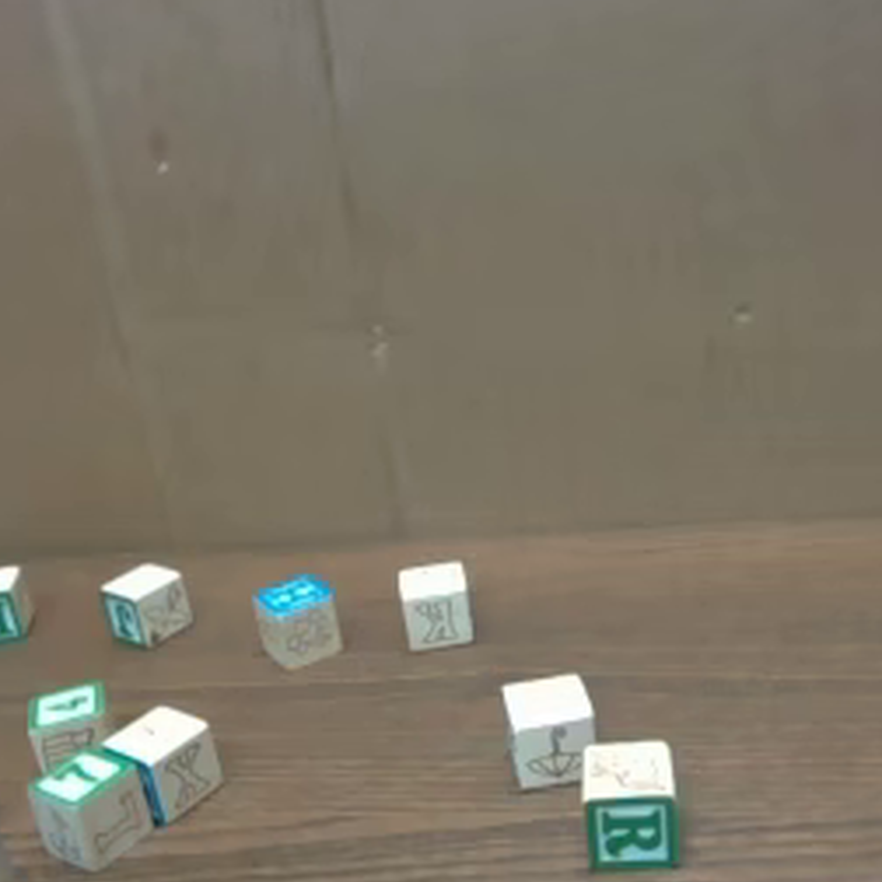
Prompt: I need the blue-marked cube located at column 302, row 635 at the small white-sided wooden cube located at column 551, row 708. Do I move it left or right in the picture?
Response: right

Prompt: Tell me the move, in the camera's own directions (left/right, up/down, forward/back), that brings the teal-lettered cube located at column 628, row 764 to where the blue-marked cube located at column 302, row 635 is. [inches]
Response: left by 5.2in, then up by 1.3in, then forward by 6.0in

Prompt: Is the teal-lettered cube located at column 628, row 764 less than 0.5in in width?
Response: no

